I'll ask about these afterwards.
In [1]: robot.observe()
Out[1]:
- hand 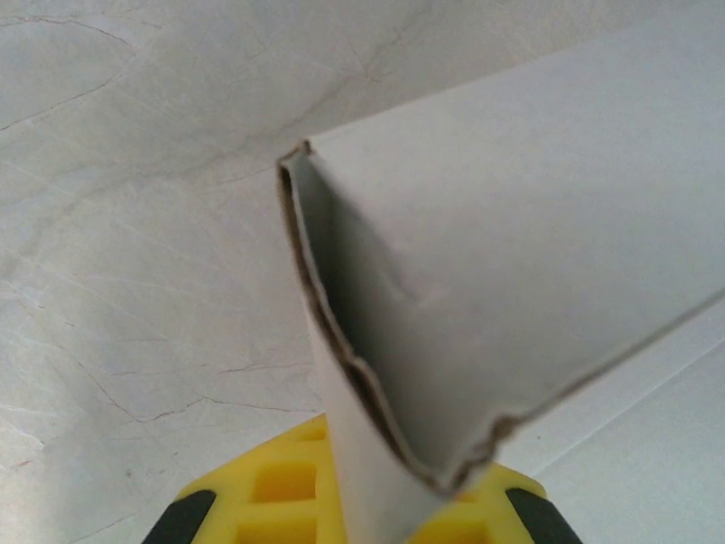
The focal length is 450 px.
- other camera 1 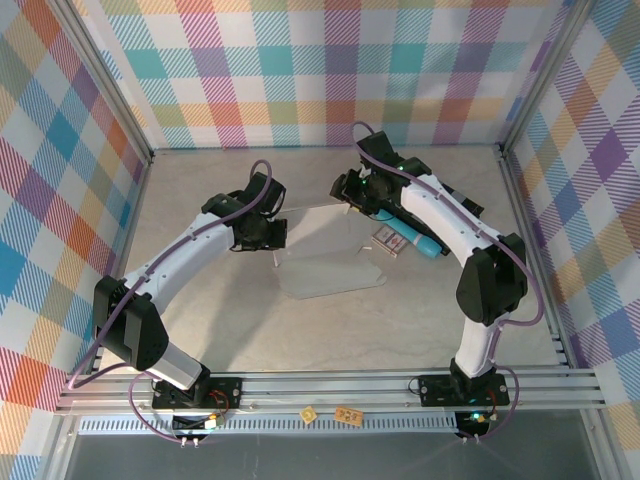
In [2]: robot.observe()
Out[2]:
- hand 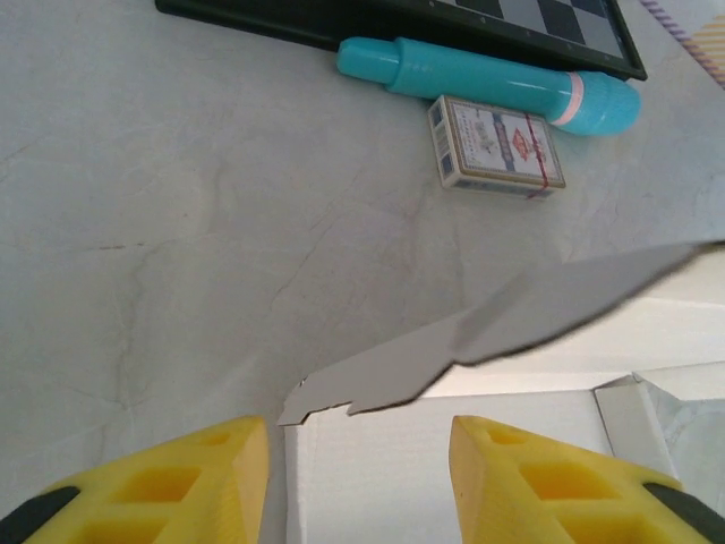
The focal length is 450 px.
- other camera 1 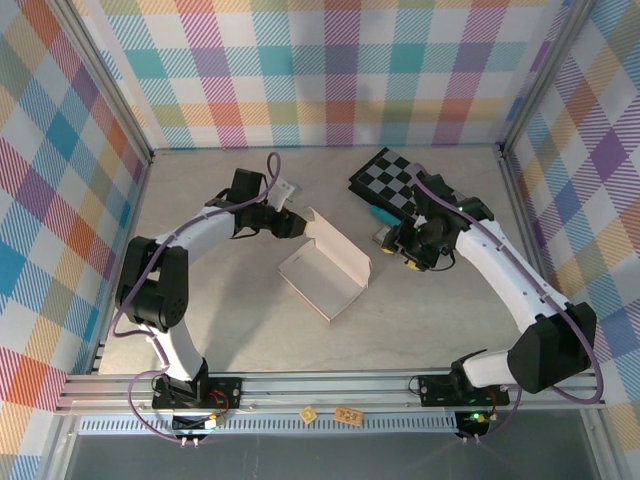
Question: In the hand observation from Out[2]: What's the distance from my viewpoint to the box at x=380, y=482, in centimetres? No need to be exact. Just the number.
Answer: 20

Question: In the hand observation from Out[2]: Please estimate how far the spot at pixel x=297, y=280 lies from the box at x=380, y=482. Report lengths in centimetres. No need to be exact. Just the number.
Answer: 10

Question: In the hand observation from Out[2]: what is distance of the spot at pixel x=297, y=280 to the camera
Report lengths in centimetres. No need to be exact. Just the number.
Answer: 22

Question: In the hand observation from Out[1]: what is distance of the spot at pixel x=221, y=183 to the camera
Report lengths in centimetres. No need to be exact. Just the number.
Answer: 23

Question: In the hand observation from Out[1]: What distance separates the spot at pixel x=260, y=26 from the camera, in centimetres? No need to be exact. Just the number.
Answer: 22

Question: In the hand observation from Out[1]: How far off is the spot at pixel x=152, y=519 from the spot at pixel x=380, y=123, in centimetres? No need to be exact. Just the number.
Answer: 24

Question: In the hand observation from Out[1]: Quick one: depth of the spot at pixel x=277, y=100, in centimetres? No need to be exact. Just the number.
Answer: 23

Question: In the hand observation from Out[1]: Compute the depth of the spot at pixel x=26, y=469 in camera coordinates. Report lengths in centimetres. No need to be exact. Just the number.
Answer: 22

